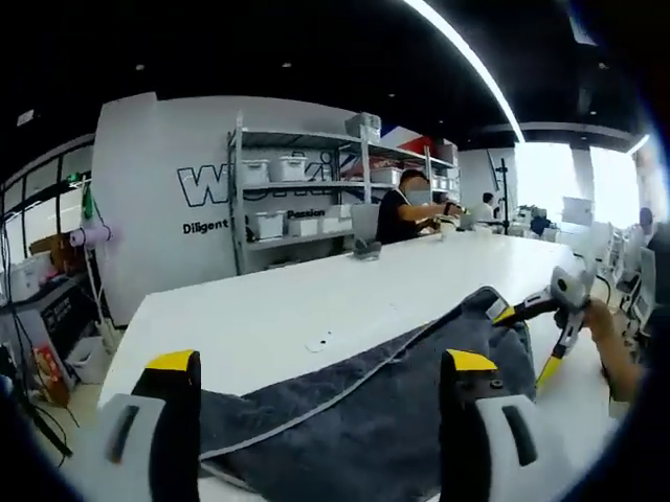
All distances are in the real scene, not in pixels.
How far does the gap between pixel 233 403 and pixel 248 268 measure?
182.8cm

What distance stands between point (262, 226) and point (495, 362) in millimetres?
2129

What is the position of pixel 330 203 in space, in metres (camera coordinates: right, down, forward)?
(0.038, -0.689, 3.064)

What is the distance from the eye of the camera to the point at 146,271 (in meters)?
1.753

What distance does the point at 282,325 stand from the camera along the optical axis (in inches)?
18.88

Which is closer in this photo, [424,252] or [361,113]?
[424,252]

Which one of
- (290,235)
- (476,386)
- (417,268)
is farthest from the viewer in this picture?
(290,235)

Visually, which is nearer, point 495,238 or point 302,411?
point 302,411

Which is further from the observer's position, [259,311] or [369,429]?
[259,311]

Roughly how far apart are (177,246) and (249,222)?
89.2 centimetres

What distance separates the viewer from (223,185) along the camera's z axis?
2220 millimetres

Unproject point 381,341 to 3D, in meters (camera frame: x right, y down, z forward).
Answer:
(0.104, 0.172, 0.394)

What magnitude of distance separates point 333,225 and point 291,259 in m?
0.727

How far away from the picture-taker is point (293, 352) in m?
0.378

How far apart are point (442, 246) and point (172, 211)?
2478 mm

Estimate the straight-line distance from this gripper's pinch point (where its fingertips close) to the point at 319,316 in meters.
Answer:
0.410

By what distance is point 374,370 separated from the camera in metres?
0.300

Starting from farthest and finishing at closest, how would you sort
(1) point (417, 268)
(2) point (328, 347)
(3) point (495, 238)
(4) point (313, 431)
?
(3) point (495, 238) > (1) point (417, 268) > (2) point (328, 347) > (4) point (313, 431)

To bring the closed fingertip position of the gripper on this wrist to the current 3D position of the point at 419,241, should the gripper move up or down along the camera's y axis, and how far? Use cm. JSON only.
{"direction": "up", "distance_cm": 12.4}

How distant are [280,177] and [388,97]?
7.727ft

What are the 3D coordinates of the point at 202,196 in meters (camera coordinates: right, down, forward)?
(-1.376, -0.620, 2.102)

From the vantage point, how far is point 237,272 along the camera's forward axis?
244.4 cm

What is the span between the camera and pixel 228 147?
217.4 centimetres

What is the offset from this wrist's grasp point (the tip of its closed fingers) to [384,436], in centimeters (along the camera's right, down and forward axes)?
(6.9, 16.4, 5.9)

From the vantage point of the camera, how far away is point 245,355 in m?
0.370

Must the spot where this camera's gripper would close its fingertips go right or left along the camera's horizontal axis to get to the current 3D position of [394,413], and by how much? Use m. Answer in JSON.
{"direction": "right", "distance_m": 0.088}

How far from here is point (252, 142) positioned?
2.120 m
